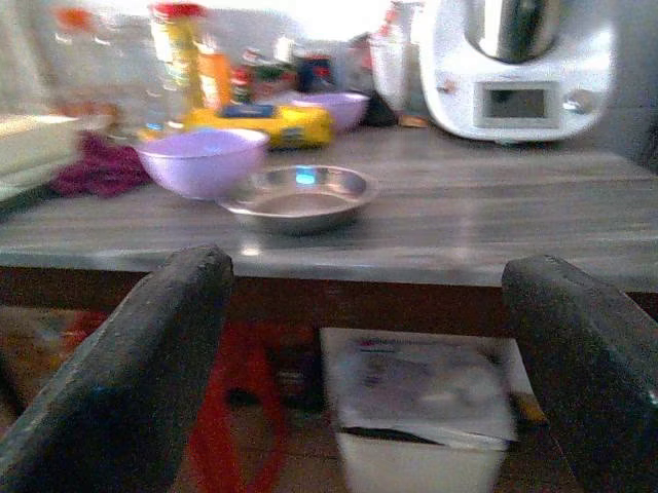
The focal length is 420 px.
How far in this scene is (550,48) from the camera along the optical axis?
652 mm

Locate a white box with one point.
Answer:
[421,412]

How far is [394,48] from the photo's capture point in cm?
81.2

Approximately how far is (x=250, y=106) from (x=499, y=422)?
693mm

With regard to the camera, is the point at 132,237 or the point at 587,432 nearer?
the point at 587,432

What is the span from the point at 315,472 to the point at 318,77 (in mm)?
849

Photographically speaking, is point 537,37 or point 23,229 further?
point 537,37

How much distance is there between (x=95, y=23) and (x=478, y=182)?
2.886 ft

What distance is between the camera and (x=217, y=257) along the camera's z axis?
0.092m

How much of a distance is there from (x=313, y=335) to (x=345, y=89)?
0.559 metres

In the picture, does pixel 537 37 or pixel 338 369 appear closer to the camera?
pixel 537 37

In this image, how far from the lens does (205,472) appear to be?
2.253 feet

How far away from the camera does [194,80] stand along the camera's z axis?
2.882 ft

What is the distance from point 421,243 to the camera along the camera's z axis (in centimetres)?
36.7

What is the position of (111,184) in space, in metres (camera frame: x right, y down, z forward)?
(-0.272, -0.073, 0.523)

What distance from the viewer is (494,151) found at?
63.4 cm

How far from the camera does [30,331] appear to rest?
0.944 meters

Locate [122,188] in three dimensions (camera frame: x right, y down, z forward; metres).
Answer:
(-0.256, -0.067, 0.519)
